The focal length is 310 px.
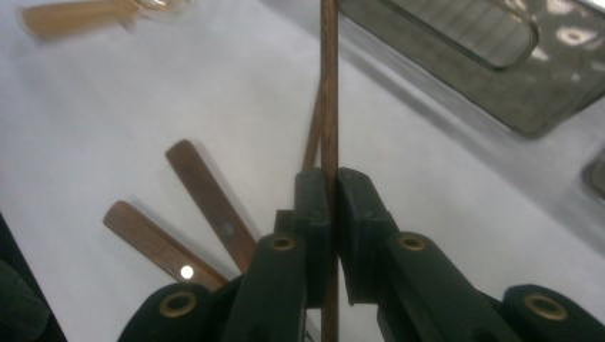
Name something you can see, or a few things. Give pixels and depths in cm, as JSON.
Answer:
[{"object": "thin brown stick", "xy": [328, 86], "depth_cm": 9.1}]

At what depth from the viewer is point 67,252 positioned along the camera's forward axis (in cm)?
17.8

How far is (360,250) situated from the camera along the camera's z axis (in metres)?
0.070

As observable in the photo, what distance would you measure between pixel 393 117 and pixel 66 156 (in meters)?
0.207

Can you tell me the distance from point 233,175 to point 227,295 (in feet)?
0.404

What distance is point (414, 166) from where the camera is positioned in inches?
6.65

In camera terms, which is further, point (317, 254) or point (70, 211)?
point (70, 211)

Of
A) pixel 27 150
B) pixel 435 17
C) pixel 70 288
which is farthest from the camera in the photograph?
pixel 27 150

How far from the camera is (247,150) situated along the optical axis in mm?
184

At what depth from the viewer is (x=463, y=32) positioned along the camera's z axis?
0.468ft

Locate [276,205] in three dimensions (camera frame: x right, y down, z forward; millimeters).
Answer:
(-14, 19, 171)

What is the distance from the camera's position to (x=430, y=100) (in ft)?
0.588

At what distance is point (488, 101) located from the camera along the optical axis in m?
0.163

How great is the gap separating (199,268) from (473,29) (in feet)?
0.563

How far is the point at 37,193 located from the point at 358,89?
0.688ft

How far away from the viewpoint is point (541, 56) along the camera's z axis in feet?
0.402

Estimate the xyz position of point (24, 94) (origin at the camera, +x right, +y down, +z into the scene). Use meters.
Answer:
(-0.196, -0.054, 0.218)

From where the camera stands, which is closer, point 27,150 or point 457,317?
point 457,317
